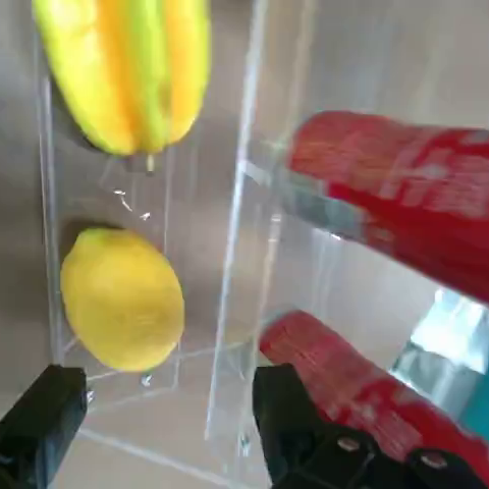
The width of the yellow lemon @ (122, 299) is 2.5 inches.
